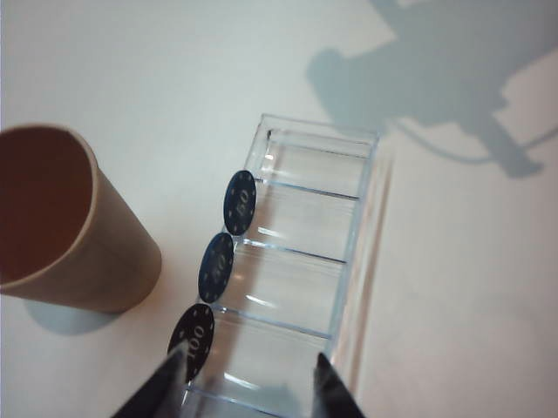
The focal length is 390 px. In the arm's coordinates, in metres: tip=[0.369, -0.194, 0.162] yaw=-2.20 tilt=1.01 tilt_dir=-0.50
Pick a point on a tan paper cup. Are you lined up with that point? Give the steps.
Tan paper cup: at (76, 248)
Spot straight below the gripper: (312, 396)
Gap right in the picture ≈ -0.076 m
Gap up in the picture ≈ 0.045 m
Picture right, in the arm's axes = (cos(yaw), sin(yaw)) = (cos(-2.20), sin(-2.20)) = (-0.589, -0.808)
Picture up, in the arm's axes = (-sin(yaw), cos(yaw)) = (0.808, -0.589)
Move = gap right · picture right + gap up · picture up = -0.076 · (-0.589, -0.808) + 0.045 · (0.808, -0.589) = (0.081, 0.035) m
Goal = tip + move = (0.369, -0.194) + (0.081, 0.035) = (0.450, -0.159) m
Length of the move = √(0.081² + 0.035²) = 0.088 m
Lined up (within 0.02 m)? 0.088 ≥ 0.02, so no
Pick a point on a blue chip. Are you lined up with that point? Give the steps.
Blue chip: at (239, 206)
Spot straight below the gripper: (312, 396)
Gap right in the picture ≈ -0.037 m
Gap up in the picture ≈ 0.097 m
Picture right, in the arm's axes = (cos(yaw), sin(yaw)) = (cos(-2.20), sin(-2.20)) = (-0.589, -0.808)
Picture up, in the arm's axes = (-sin(yaw), cos(yaw)) = (0.808, -0.589)
Move = gap right · picture right + gap up · picture up = -0.037 · (-0.589, -0.808) + 0.097 · (0.808, -0.589) = (0.100, -0.027) m
Goal = tip + move = (0.369, -0.194) + (0.100, -0.027) = (0.469, -0.221) m
Length of the move = √(0.100² + (-0.027)²) = 0.104 m
Lined up (within 0.02 m)? 0.104 ≥ 0.02, so no
